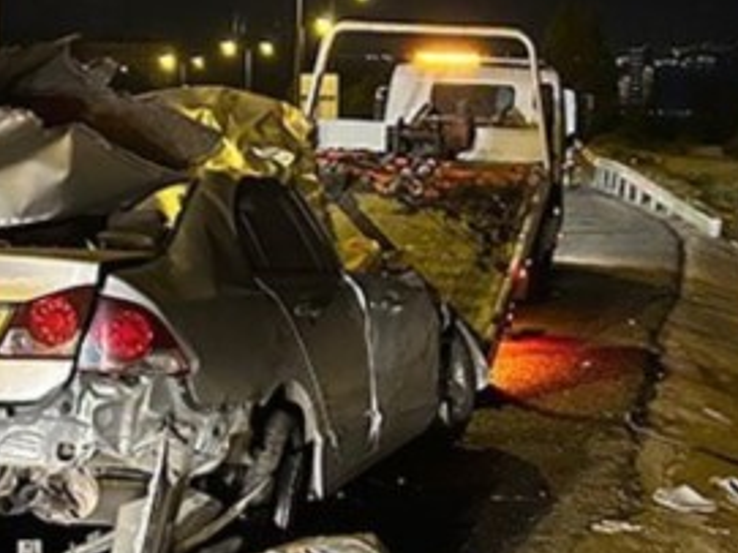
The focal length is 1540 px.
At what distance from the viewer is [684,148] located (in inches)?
2065

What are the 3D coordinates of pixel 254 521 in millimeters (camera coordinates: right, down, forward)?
(-410, 877, 5478)

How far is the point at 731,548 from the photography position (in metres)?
6.67

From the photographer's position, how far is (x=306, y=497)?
5848mm

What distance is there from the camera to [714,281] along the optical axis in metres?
16.9

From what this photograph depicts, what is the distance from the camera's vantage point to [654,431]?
880 centimetres

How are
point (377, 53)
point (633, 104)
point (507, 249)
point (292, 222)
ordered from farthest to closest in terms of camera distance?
point (633, 104), point (377, 53), point (507, 249), point (292, 222)

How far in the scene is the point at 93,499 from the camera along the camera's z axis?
16.0 ft

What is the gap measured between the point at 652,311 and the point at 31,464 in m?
9.88

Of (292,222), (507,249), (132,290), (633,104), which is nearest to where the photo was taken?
(132,290)

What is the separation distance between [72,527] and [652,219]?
775 inches

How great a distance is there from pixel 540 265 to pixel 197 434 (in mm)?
9883

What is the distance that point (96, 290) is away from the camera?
15.2 feet

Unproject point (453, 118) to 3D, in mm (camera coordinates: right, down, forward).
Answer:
(865, -1630, 15951)

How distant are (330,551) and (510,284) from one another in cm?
591

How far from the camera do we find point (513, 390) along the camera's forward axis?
9840 millimetres

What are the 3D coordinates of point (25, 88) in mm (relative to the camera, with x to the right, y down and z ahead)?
(-1210, -662, 5360)

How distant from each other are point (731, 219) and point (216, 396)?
2096cm

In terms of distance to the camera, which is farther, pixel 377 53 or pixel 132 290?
pixel 377 53

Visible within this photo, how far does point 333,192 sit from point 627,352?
4042 mm

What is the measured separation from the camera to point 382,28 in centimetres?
1472

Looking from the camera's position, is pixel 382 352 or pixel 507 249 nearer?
pixel 382 352

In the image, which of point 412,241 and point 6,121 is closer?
point 6,121
